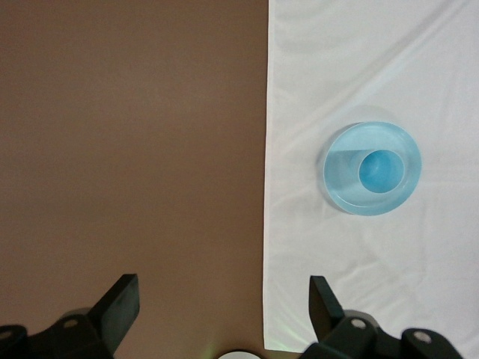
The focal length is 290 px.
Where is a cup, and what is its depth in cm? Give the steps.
Pixel: (380, 170)
Edges: (359, 172), (403, 172)
Size in the image = 403 - 359 = 44 px
Actual size: about 8.0 cm
Depth = focal length * actual size / size in the image = 290 * 8.0 / 44 = 52.7 cm
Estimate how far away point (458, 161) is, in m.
0.553
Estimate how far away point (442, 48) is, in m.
0.513
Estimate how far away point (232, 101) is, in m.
0.554
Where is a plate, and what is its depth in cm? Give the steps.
Pixel: (344, 188)
Edges: (323, 168), (421, 168)
Size in the image = 421 - 323 = 98 px
Actual size: about 18.6 cm
Depth = focal length * actual size / size in the image = 290 * 18.6 / 98 = 55.0 cm
